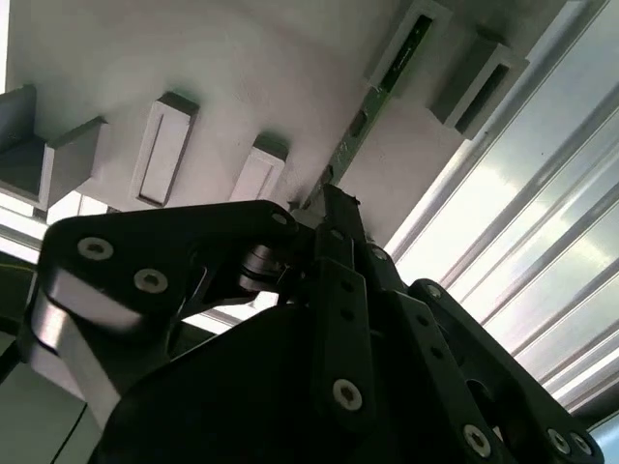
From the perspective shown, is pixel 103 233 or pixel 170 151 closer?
pixel 103 233

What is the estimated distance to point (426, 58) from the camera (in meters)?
0.166

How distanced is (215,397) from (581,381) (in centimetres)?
32.0

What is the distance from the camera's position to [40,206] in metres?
0.169

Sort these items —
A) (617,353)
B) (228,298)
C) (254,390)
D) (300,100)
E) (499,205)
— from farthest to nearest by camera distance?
(617,353), (499,205), (300,100), (228,298), (254,390)

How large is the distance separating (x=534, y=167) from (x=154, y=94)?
19.2 cm

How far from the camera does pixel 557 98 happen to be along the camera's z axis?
0.178 m

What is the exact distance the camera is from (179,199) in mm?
207

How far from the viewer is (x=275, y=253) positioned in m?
0.115

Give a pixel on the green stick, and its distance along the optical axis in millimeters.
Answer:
[360,124], 173 millimeters

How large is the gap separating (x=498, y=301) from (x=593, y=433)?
0.432ft

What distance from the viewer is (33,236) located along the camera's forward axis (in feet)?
0.771

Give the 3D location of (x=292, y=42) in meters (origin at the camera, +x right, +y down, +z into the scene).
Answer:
(-0.007, -0.081, 0.165)

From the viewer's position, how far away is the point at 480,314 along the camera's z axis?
25.2cm

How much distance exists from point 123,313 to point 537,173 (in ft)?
0.674

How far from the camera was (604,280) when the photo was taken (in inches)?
9.10

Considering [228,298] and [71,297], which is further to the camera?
[228,298]

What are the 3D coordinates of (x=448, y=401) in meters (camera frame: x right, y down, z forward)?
(0.026, 0.032, 0.071)
